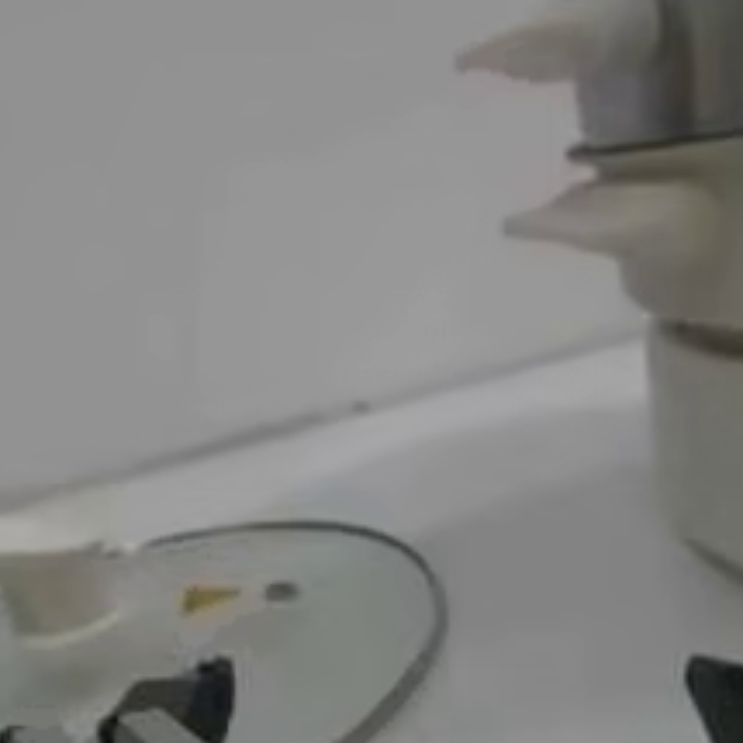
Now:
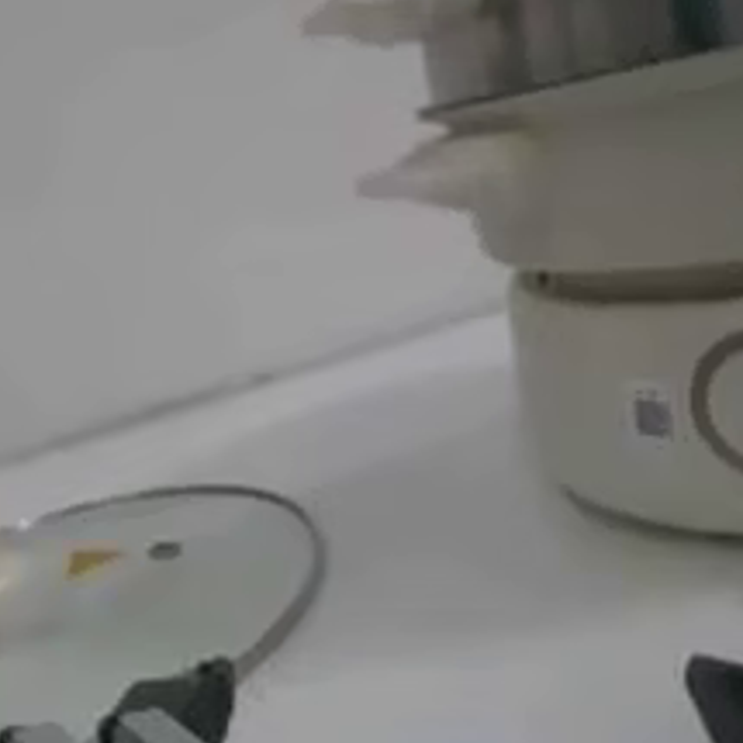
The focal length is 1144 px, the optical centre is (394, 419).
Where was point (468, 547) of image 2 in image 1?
[599, 606]
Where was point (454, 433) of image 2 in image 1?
[571, 480]
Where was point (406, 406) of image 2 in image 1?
[516, 447]
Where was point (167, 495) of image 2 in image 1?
[272, 530]
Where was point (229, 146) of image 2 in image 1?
[340, 175]
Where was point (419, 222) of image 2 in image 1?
[528, 258]
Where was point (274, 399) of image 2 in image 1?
[375, 432]
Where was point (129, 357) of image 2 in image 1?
[229, 383]
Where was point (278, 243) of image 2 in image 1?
[384, 274]
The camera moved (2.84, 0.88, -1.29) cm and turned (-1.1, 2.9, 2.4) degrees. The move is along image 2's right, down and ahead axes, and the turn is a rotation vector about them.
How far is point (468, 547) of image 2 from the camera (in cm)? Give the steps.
In image 1: (599, 606)
Lens distortion: small
With the camera's turn undone = (599, 606) rotated by (1.1, -2.9, -2.4) degrees = (546, 575)
Shift in x = 546 - 468 = 78 px
Pixels from centre = 546 - 394 = 152 px
Depth = (focal length * move right - pixels from centre * move ahead) / shift = (1144 * 2.84 - 152 * (-1.29)) / 78 = (3248.96 - (-196.08)) / 78 = 3445.04 / 78 = 44.2 cm
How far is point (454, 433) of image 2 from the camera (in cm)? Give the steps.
In image 1: (571, 480)
Lens distortion: small
With the camera's turn undone = (571, 480) rotated by (1.1, -2.9, -2.4) degrees = (514, 451)
Shift in x = 514 - 454 = 60 px
Pixels from centre = 514 - 394 = 120 px
Depth = (focal length * move right - pixels from centre * move ahead) / shift = (1144 * 2.84 - 120 * (-1.29)) / 60 = (3248.96 - (-154.8)) / 60 = 3403.76 / 60 = 56.7 cm
